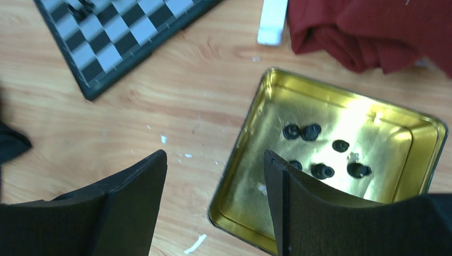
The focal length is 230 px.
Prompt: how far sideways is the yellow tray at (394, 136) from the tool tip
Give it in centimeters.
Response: It's 19.2 cm to the right.

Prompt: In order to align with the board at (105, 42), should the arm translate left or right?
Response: Left, that's it.

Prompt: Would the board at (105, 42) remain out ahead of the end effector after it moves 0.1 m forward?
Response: yes

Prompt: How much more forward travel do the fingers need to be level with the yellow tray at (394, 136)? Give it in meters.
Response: 0.071 m.

